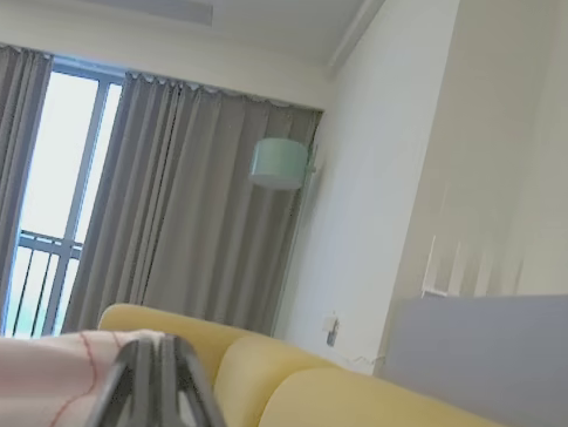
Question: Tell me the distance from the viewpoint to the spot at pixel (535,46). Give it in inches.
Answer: about 73.3 inches

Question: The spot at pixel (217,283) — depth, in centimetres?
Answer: about 356.9 centimetres

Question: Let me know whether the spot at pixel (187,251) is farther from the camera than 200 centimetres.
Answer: yes

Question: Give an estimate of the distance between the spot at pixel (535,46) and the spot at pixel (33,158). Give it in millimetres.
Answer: about 2784 millimetres

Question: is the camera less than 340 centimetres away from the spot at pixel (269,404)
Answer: yes

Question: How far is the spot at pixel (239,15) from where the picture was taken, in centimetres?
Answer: about 349.1 centimetres

